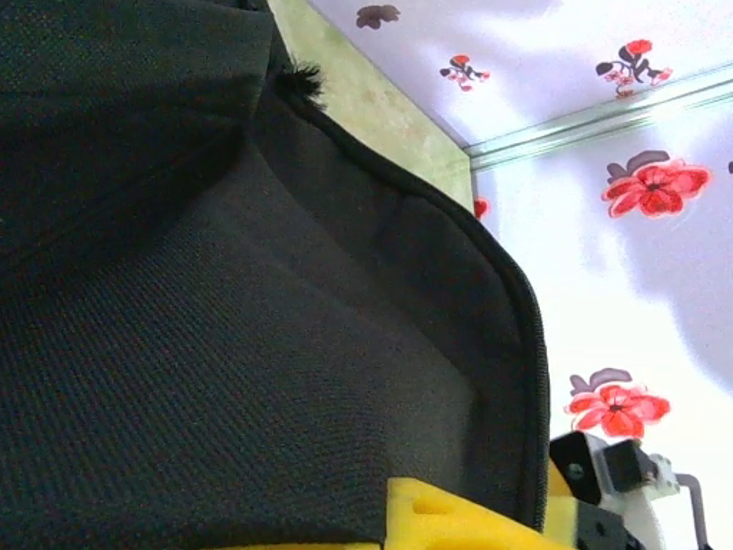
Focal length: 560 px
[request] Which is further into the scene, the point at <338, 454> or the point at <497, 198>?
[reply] point at <497, 198>
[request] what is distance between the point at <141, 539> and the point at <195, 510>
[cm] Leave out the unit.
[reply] 0.7
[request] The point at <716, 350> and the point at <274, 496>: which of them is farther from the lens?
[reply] point at <716, 350>
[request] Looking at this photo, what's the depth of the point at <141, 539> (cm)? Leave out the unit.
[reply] 6.5
